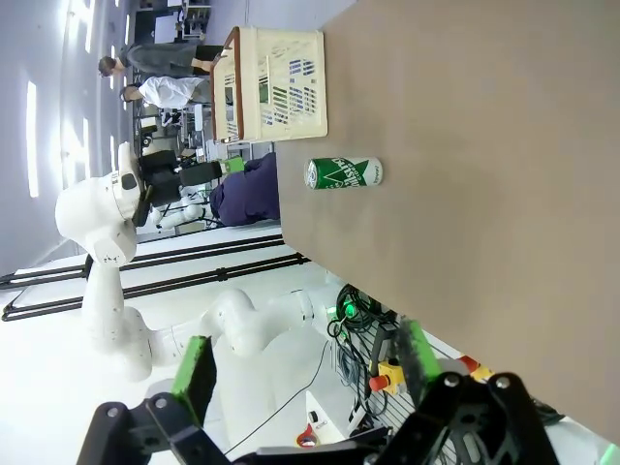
<question>Width of the can located at (325,173) please.</question>
<answer>roughly 5.2 cm</answer>
<question>I'd like the distance from the camera to the can located at (325,173).</question>
<answer>roughly 56.8 cm</answer>
<question>Work out how long the can located at (325,173) is.</question>
<answer>roughly 13.9 cm</answer>
<question>How far is it from the can located at (325,173) over to the basket located at (267,73)?</question>
<answer>roughly 29.1 cm</answer>
